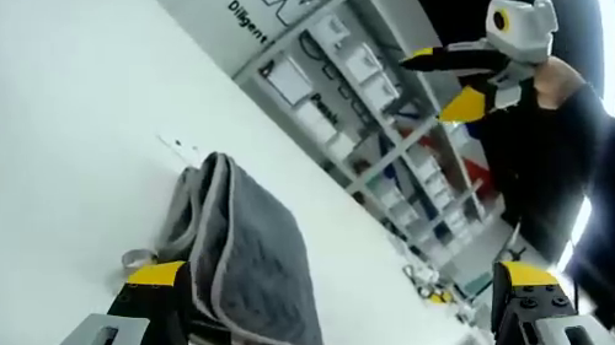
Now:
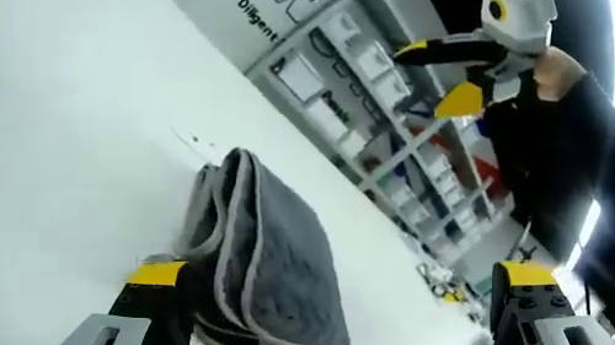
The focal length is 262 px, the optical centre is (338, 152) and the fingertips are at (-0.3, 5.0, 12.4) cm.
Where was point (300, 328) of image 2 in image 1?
[268, 322]
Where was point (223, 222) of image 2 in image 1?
[196, 222]
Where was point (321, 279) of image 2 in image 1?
[291, 276]
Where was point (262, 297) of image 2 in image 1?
[231, 291]
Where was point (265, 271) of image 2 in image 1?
[234, 268]
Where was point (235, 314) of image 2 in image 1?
[205, 307]
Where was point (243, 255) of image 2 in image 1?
[214, 252]
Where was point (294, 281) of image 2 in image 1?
[262, 277]
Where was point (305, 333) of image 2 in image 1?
[273, 327]
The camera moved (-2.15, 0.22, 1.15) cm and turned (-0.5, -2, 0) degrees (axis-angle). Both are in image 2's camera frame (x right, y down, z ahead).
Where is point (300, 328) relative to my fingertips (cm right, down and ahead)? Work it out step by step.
Same point in image 1: (268, 322)
Lens distortion: too large to triangulate
Estimated depth ≈ 16.5 cm
Right of the camera ≈ -2.9 cm
Down from the camera ≈ 13.4 cm
From the fingertips = (right, down, depth) − fingertips = (-2.9, 13.4, 16.5) − (-0.3, 5.0, 12.4) = (-2.6, 8.4, 4.1) cm
Between the fingers? no
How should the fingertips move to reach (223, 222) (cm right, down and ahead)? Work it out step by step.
Same point in image 1: (196, 222)
Lens distortion: too large to triangulate
Estimated depth ≈ 16.9 cm
Right of the camera ≈ -8.3 cm
Down from the camera ≈ 5.0 cm
From the fingertips = (right, down, depth) − fingertips = (-8.3, 5.0, 16.9) − (-0.3, 5.0, 12.4) = (-8.0, 0.0, 4.5) cm
Between the fingers? no
